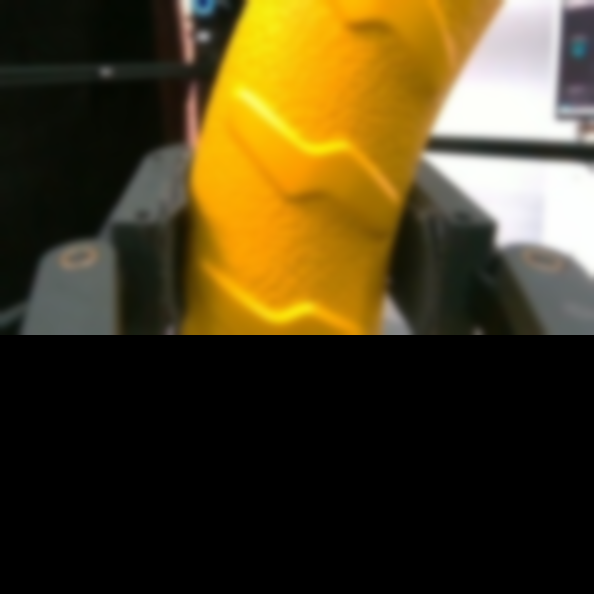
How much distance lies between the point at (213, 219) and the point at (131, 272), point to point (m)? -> Approximately 0.016 metres.
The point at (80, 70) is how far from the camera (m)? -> Approximately 1.012 metres.
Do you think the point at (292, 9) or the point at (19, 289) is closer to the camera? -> The point at (292, 9).
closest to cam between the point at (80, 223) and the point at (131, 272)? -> The point at (131, 272).
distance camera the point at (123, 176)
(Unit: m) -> Approximately 1.254 metres.
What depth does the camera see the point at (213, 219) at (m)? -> Approximately 0.072 metres.
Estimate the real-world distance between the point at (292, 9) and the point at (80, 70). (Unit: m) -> Approximately 1.104 metres.
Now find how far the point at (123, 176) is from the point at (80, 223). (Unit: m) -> Approximately 0.180 metres.
